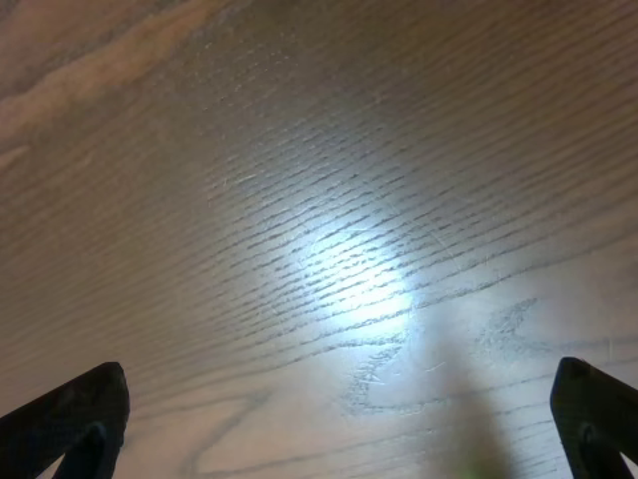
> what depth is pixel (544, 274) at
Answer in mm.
Roughly 208 millimetres
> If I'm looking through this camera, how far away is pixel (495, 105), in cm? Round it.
Roughly 18 centimetres
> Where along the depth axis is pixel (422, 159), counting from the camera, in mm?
Roughly 190 millimetres
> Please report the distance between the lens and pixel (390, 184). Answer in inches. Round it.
Roughly 8 inches
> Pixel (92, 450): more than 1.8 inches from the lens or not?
Yep
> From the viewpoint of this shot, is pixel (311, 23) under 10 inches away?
Yep
